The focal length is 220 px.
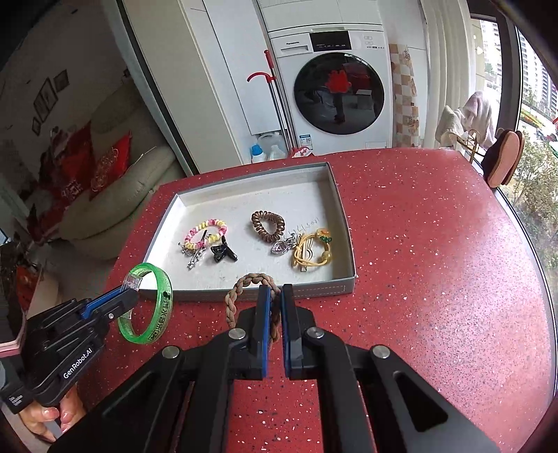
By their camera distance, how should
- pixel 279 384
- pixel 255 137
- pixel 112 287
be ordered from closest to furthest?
1. pixel 279 384
2. pixel 112 287
3. pixel 255 137

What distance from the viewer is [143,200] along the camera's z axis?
33.07 inches

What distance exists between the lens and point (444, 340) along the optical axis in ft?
0.494

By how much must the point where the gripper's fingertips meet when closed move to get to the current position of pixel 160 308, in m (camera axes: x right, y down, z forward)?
(-0.089, 0.018, 0.014)

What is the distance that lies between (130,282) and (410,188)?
0.402 m

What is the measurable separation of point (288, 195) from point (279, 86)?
30.99 inches

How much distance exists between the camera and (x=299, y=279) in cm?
24.4

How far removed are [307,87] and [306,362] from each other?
119.2 centimetres

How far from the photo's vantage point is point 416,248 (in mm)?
228

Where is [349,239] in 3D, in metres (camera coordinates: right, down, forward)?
(0.082, 0.002, 0.221)

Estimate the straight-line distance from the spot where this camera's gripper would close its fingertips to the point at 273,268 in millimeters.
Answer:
133

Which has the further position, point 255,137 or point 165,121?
point 255,137

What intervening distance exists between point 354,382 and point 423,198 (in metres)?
0.325

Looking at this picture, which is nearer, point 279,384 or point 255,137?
point 279,384

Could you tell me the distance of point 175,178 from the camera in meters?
1.075

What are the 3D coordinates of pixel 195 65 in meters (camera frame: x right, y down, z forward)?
(-0.324, -0.718, 0.632)

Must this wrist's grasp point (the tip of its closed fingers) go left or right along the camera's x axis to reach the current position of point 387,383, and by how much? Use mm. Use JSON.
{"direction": "right", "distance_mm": 32}

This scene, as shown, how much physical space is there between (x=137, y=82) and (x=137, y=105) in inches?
17.84

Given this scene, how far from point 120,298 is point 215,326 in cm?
11.7

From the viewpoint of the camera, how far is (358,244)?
0.845 ft

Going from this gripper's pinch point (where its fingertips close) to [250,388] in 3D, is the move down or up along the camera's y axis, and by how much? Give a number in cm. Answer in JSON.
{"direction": "down", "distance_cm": 11.6}

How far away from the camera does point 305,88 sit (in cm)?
91.2

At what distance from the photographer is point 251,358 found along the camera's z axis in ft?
0.218

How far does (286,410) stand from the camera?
0.156m

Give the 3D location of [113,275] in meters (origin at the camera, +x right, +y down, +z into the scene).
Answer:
(-0.326, 0.077, 0.344)

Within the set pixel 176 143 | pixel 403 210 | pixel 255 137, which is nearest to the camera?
pixel 403 210
